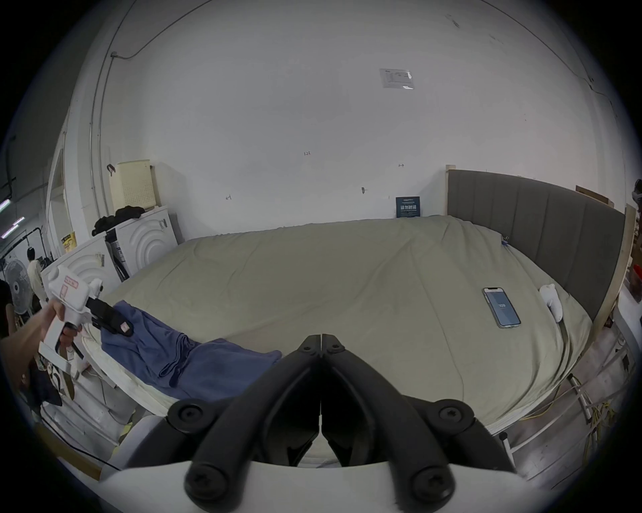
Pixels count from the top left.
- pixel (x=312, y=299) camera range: 49.0 cm
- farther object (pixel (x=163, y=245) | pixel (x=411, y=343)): pixel (x=163, y=245)
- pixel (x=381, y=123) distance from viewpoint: 99.4 cm
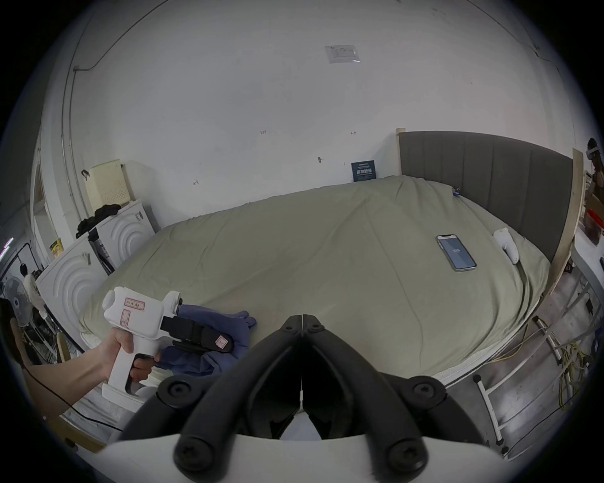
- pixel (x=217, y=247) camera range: 66.1 cm
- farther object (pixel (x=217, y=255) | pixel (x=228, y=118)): pixel (x=228, y=118)
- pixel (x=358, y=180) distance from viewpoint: 124.3 cm
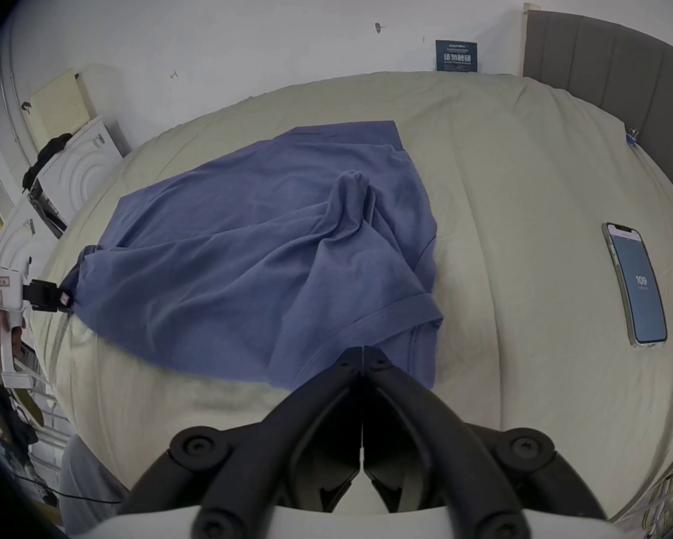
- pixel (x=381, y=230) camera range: 19.5 cm
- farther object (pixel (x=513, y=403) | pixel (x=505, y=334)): pixel (x=505, y=334)
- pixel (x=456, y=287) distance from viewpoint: 16.9 cm
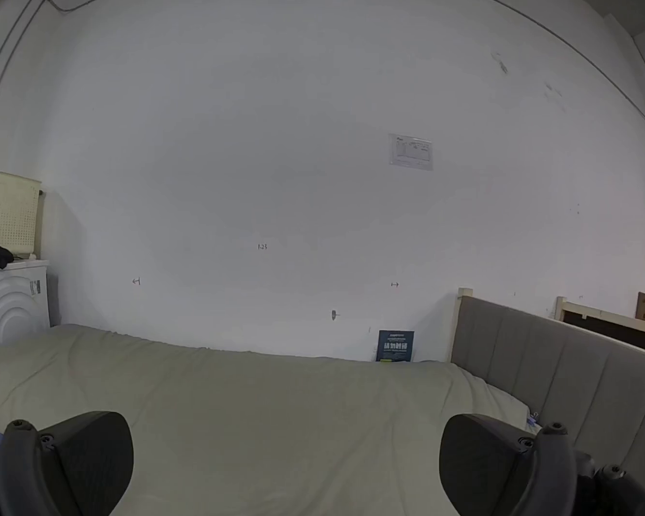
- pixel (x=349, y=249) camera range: 124.0 cm
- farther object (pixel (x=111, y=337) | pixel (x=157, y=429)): pixel (x=111, y=337)
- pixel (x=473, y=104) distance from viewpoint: 127.6 cm
